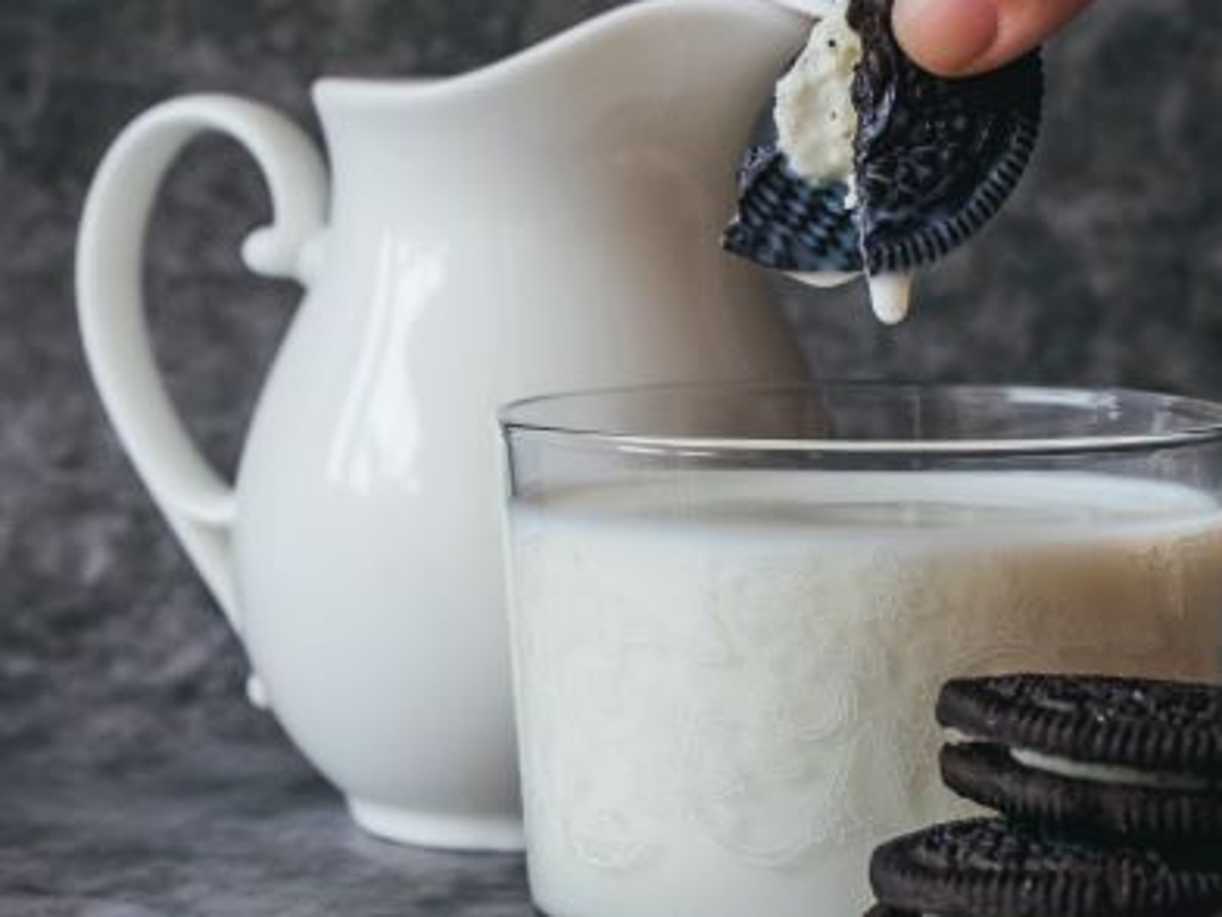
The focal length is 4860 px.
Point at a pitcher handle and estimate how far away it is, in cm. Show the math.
Location: (126, 297)
Opposite edges: (207, 98), (232, 622)
Size in pixels = √((232 − 207)² + (622 − 98)²) = 525 px
Actual size ≈ 6.5 cm
Distance from the camera = focal length × actual size / size in pixels = 4860 × 6.5 / 525 = 60.2 cm
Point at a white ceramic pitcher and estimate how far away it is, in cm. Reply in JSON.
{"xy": [428, 360], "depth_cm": 56.0}
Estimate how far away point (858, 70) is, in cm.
51.2
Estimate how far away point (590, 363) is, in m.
0.56
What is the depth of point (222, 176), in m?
0.72
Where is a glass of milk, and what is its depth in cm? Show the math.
Location: (815, 637)
Opposite edges: (528, 812), (1214, 407)
Size in pixels = √((1214 − 528)² + (812 − 407)²) = 797 px
Actual size ≈ 8.1 cm
Distance from the camera = focal length × actual size / size in pixels = 4860 × 8.1 / 797 = 49.4 cm
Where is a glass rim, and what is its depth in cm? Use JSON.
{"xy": [653, 435], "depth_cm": 51.8}
